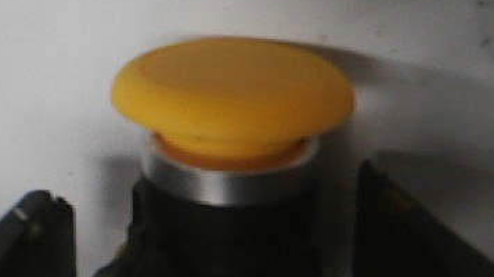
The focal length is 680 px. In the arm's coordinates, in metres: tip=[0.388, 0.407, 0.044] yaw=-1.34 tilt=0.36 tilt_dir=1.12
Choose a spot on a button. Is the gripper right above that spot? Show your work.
Button: at (226, 101)
Spot straight below the gripper: (214, 238)
Gap right in the picture ≈ 0.007 m
Gap up in the picture ≈ 0.027 m
Picture right, in the arm's axes = (cos(yaw), sin(yaw)) = (cos(-1.34), sin(-1.34)) = (0.229, -0.973)
Picture up, in the arm's axes = (-sin(yaw), cos(yaw)) = (0.973, 0.229)
Move = gap right × picture right + gap up × picture up = 0.007 × (0.229, -0.973) + 0.027 × (0.973, 0.229) = (0.028, -0.001) m
Goal = tip + move = (0.388, 0.407) + (0.028, -0.001) = (0.416, 0.406) m
Distance to move = √(0.028² + (-0.001)²) = 0.028 m
Lined up (within 0.02 m)? 0.028 ≥ 0.02, so no
